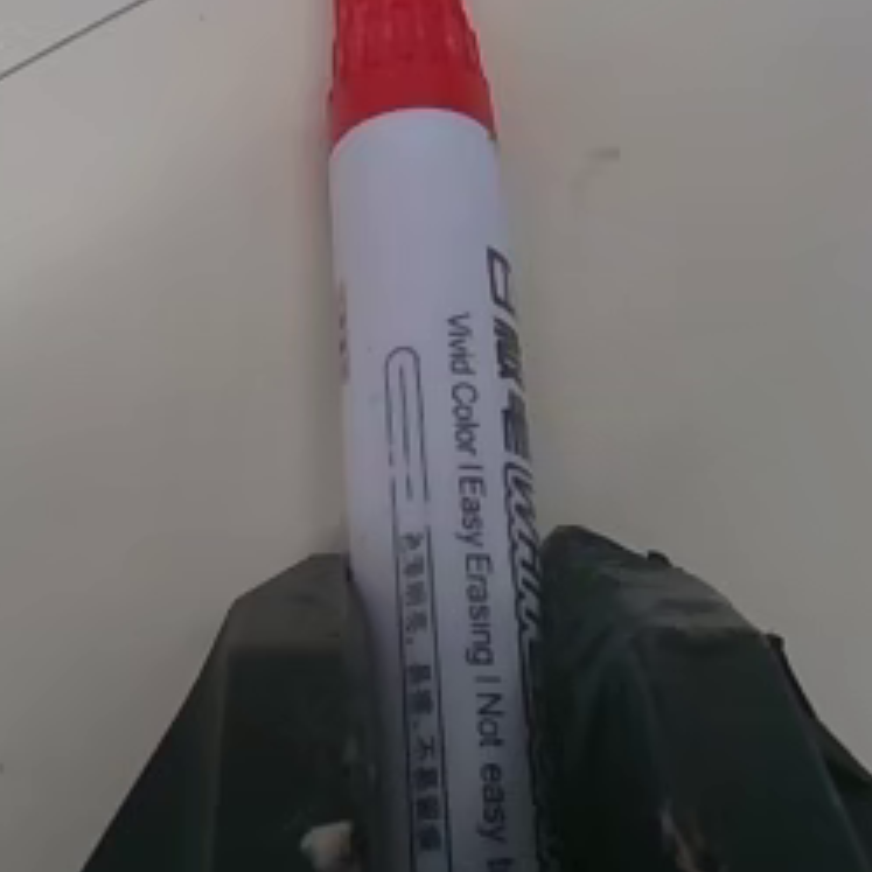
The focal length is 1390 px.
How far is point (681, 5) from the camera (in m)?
0.13
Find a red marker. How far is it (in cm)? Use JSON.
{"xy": [428, 330], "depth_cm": 10.1}
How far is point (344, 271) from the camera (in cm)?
10.6
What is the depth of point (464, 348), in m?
0.10
